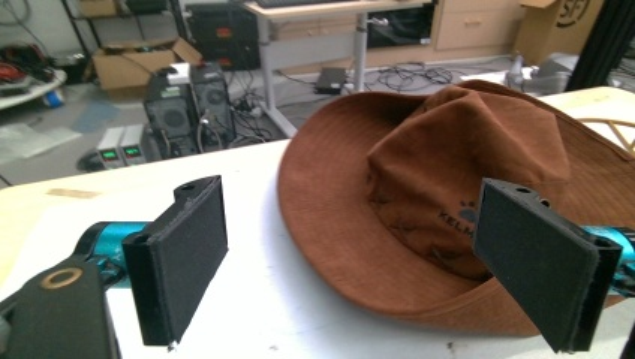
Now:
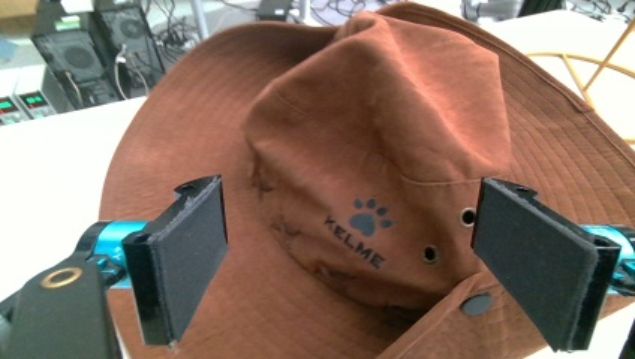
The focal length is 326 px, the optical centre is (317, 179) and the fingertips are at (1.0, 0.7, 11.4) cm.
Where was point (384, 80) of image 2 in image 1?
[481, 124]
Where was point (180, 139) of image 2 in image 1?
[315, 168]
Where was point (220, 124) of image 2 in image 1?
[340, 160]
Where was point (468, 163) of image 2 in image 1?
[542, 173]
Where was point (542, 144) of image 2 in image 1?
[595, 184]
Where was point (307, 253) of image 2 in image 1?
[422, 241]
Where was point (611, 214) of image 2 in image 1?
out of view
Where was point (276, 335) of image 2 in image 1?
[406, 291]
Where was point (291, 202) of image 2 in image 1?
[408, 207]
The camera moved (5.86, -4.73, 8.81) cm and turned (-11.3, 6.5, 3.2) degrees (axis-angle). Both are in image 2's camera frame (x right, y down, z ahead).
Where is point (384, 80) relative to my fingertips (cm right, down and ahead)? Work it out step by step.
In image 1: (481, 124)
Lens distortion: small
Corrected for the turn = (481, 124) rotated by (11.3, -6.5, -3.2) degrees = (440, 51)
Disparity in x = 440 - 384 = 56 px
Pixels from centre = 440 - 317 = 123 px
Depth = (focal length * move right - pixels from centre * move ahead) / disparity = (326 * 5.86 - 123 * 8.81) / 56 = (1910.36 - 1083.63) / 56 = 826.73 / 56 = 14.8 cm
Right of the camera = (x - centre x) * depth / focal length = (384 - 317) * 14.8 / 326 = 3.0 cm
Down from the camera = (y - centre y) * depth / focal length = (80 - 179) * 14.8 / 326 = -4.5 cm
From the fingertips = (right, down, depth) - fingertips = (3.0, -4.5, 14.8) - (1.0, 0.7, 11.4) = (2.0, -5.2, 3.4) cm
Between the fingers? no
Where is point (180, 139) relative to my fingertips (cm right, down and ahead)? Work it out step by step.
In image 1: (315, 168)
Lens distortion: small
Corrected for the turn = (315, 168) rotated by (11.3, -6.5, -3.2) degrees = (275, 103)
Disparity in x = 275 - 180 = 95 px
Pixels from centre = 275 - 317 = -42 px
Depth = (focal length * move right - pixels from centre * move ahead) / disparity = (326 * 5.86 - (-42) * 8.81) / 95 = (1910.36 - (-370.02)) / 95 = 2280.38 / 95 = 24.0 cm
Right of the camera = (x - centre x) * depth / focal length = (180 - 317) * 24.0 / 326 = -10.1 cm
Down from the camera = (y - centre y) * depth / focal length = (139 - 179) * 24.0 / 326 = -2.9 cm
From the fingertips = (right, down, depth) - fingertips = (-10.1, -2.9, 24.0) - (1.0, 0.7, 11.4) = (-11.1, -3.6, 12.6) cm
Between the fingers? no
